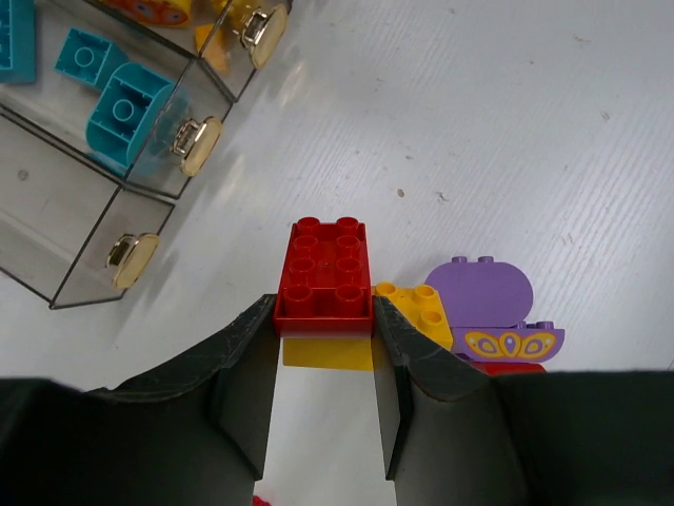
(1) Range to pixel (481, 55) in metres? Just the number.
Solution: 0.276
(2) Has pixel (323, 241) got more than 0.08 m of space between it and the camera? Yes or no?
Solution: Yes
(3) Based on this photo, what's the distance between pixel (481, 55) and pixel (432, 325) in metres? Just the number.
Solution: 0.212
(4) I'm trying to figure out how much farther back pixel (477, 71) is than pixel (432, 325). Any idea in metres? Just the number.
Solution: 0.122
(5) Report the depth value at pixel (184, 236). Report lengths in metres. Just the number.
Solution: 0.286
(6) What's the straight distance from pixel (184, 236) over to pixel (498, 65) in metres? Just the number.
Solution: 0.243
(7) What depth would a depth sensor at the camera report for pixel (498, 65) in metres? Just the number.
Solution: 0.275
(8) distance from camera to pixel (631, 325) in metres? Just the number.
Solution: 0.265
